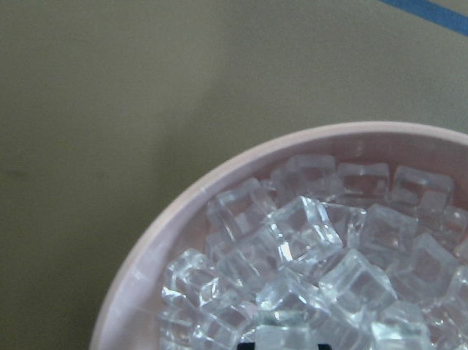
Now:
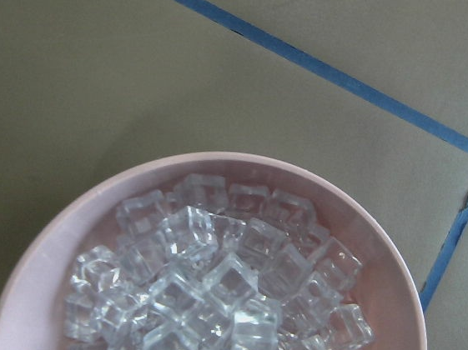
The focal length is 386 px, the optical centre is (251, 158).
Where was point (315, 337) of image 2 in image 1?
[464, 345]
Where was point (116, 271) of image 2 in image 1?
[215, 280]
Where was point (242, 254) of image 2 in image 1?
[363, 250]
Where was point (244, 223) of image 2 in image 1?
[363, 212]
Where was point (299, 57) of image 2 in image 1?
out of view
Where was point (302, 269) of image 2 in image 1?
[446, 265]
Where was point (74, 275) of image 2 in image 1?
[165, 286]
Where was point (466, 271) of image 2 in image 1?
out of view
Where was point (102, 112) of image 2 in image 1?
[170, 91]
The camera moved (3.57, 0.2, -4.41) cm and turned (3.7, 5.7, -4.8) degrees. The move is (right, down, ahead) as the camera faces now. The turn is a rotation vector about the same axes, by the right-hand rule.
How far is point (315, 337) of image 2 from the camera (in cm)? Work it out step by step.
Same point in image 1: (464, 345)
Lens distortion: small
Without the rotation = (464, 345) rotated by (-3.7, -5.7, 4.8) degrees = (406, 383)
Parallax in x = 406 - 315 = 91 px
Pixels from centre = 406 - 251 = 155 px
Depth = (focal length × move right - pixels from centre × move ahead) / parallax = (386 × 3.57 - 155 × (-4.41)) / 91 = (1378.02 - (-683.55)) / 91 = 2061.57 / 91 = 22.7 cm
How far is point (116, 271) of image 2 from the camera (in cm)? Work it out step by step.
Same point in image 1: (215, 280)
Lens distortion: small
Without the rotation = (215, 280) rotated by (-3.7, -5.7, 4.8) degrees = (163, 305)
Parallax in x = 163 - 116 = 47 px
Pixels from centre = 163 - 251 = -88 px
Depth = (focal length × move right - pixels from centre × move ahead) / parallax = (386 × 3.57 - (-88) × (-4.41)) / 47 = (1378.02 - 388.08) / 47 = 989.94 / 47 = 21.1 cm
